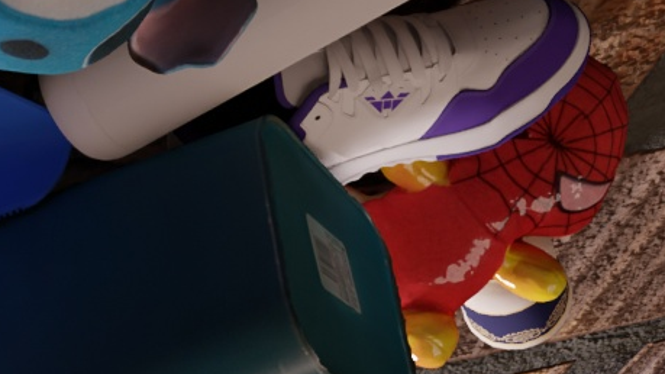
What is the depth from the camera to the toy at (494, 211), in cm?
83.2
